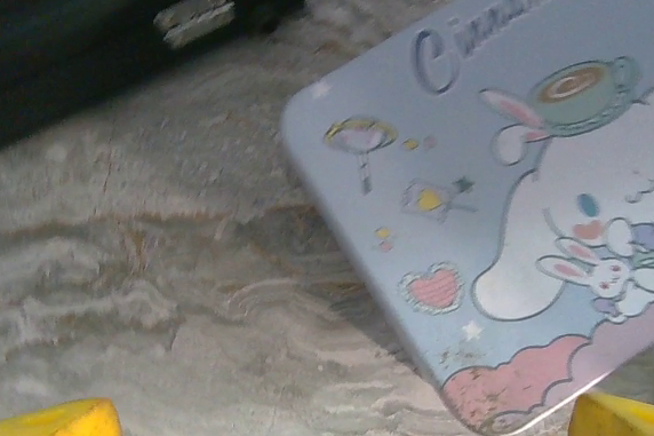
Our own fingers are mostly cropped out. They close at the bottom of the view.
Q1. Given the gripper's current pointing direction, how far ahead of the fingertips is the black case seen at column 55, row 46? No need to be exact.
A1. About 5 in

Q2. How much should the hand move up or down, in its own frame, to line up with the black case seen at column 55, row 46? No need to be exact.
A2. Up by 3 in

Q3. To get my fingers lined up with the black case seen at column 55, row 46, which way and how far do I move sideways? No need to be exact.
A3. Left by 4 in

